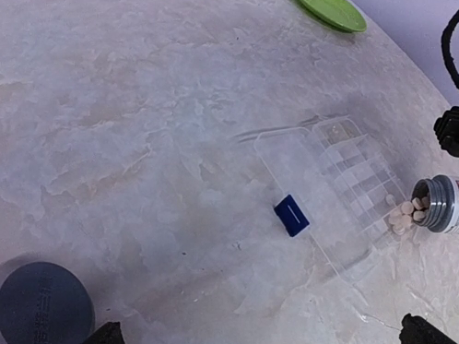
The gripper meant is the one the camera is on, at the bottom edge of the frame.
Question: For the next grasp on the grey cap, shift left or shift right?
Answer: Left for the grey cap.

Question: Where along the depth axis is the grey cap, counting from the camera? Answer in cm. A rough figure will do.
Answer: Estimated at 12 centimetres.

